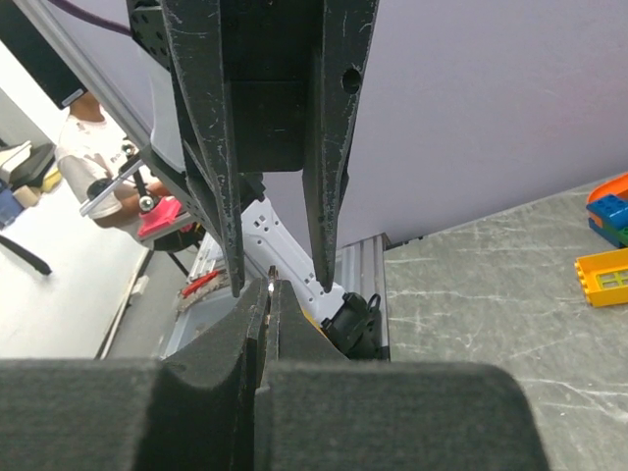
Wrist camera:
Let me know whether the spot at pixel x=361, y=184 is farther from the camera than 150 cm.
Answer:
no
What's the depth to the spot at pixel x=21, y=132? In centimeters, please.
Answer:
277.3 cm
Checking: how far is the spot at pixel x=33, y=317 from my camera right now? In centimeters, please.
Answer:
233.0 cm
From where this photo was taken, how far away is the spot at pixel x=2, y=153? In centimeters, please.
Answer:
266.8 cm
